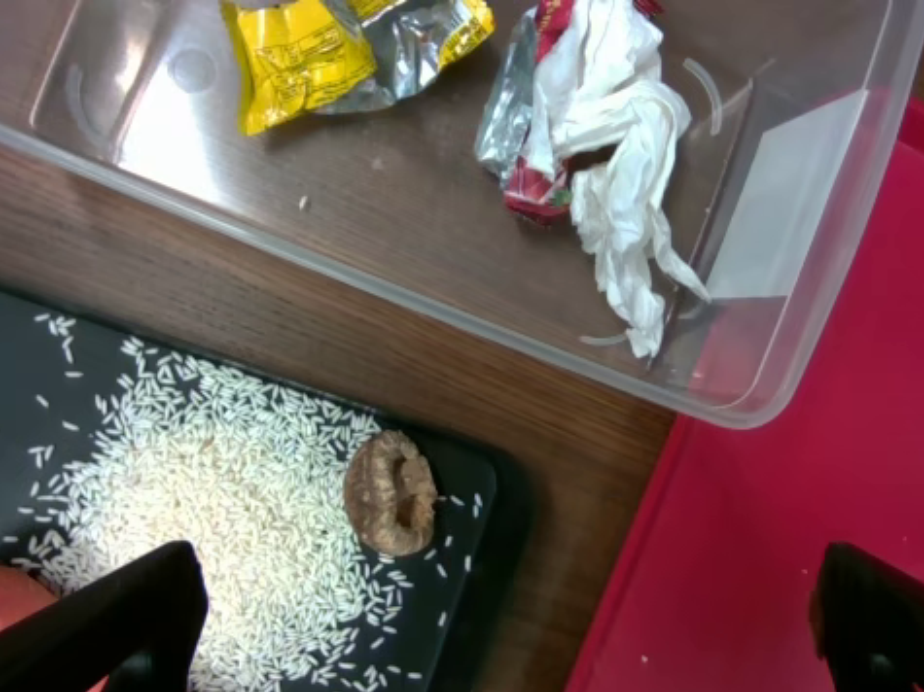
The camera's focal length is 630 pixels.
I'm aiming for the yellow wrapper @ (x=304, y=59): left or right from here? Reply in plain English.
Answer: Easy: left.
How far is the yellow wrapper @ (x=304, y=59) beyond where the jaws currently end, along the gripper axis? Reply in plain English.
Answer: Around 20.6 cm forward.
The yellow wrapper @ (x=304, y=59): does the gripper go up or down in its camera picture to point straight at it? Reply in plain English.
Answer: The gripper should go up.
